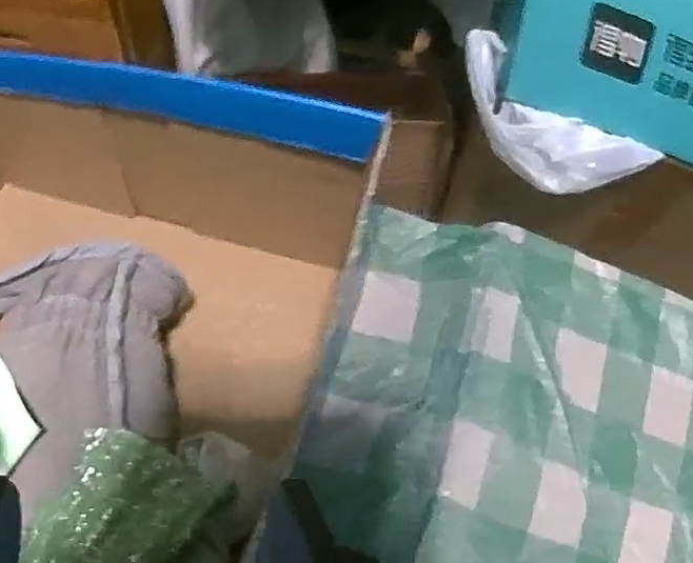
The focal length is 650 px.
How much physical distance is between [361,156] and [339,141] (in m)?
0.01

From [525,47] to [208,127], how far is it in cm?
29.6

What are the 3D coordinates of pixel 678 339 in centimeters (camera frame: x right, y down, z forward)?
(18.5, 2.6, 32.2)

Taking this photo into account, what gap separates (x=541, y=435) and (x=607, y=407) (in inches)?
1.69

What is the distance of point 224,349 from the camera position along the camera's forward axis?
0.30 metres

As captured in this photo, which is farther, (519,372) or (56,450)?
(519,372)

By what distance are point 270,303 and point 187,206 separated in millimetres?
64

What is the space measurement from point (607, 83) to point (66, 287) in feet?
1.34

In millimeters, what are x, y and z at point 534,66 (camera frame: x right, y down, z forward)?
(150, -159, 462)

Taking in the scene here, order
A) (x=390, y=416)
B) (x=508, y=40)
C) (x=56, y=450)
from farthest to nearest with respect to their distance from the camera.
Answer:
(x=508, y=40)
(x=390, y=416)
(x=56, y=450)

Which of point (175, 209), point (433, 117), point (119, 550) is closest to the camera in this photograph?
point (119, 550)

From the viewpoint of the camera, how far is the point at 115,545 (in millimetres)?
187

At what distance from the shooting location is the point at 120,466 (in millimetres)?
215

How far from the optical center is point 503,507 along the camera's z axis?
0.27 metres

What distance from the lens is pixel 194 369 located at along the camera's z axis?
0.979 feet

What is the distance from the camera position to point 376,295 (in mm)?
326

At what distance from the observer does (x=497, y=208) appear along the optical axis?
25.42 inches

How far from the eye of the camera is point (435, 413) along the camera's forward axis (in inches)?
11.26

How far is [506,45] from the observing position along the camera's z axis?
479 millimetres

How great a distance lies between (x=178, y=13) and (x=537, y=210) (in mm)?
423

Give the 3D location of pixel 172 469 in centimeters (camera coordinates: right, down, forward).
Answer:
(-6.0, 6.7, 21.7)

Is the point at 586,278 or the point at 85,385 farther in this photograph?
the point at 586,278

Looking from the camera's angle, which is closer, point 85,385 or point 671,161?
point 85,385
